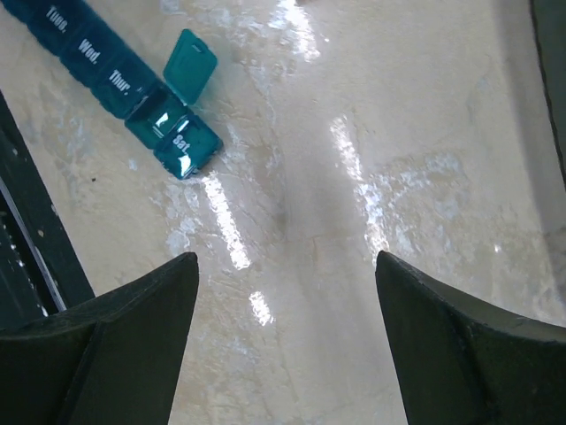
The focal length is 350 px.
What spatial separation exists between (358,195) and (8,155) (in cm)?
26.7

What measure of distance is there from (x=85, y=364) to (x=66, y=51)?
23.4 centimetres

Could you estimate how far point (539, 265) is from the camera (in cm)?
25.2

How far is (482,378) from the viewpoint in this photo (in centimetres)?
6.7

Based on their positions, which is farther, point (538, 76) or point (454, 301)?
point (538, 76)

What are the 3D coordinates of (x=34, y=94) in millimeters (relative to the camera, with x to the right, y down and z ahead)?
(-188, -91, 254)

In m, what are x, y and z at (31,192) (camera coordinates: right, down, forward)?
(-0.201, -0.020, 0.268)

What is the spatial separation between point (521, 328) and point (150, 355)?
9.2cm

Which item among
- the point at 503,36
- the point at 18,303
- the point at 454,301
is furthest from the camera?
the point at 18,303

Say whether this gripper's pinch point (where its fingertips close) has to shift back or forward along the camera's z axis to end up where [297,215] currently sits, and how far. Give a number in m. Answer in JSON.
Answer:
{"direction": "forward", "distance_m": 0.106}

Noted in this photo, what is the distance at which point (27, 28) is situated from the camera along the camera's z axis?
225 millimetres

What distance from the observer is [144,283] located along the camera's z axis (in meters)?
0.104

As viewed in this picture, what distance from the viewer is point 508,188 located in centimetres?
24.6

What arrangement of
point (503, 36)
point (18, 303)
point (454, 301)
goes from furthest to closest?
point (18, 303) → point (503, 36) → point (454, 301)

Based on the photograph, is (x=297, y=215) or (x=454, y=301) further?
(x=297, y=215)

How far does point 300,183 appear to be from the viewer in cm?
25.3

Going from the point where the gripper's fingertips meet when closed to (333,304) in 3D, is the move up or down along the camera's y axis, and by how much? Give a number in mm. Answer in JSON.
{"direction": "down", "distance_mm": 47}

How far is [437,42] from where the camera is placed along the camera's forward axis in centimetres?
23.6

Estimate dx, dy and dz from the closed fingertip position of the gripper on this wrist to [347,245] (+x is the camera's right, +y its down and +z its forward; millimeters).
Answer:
(43, 3, 108)

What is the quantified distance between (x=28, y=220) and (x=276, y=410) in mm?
247

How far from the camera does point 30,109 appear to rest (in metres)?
0.255

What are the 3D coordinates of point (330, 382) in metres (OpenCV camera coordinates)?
(0.032, 0.129, 0.272)

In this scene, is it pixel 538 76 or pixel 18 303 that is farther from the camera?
pixel 18 303

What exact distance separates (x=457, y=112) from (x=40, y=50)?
0.302m

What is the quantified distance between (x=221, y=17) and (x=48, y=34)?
0.113 meters

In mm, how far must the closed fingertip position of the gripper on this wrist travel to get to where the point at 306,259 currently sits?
112

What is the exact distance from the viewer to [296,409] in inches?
10.86
